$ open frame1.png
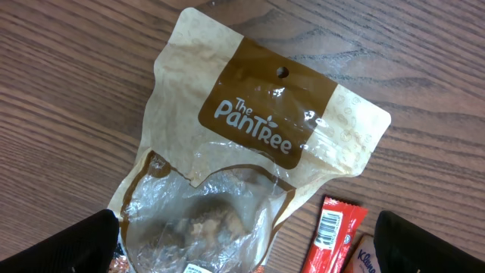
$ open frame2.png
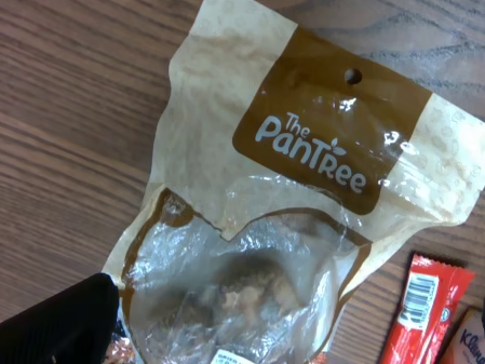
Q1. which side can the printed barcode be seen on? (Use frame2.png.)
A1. right

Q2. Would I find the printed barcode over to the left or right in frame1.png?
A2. right

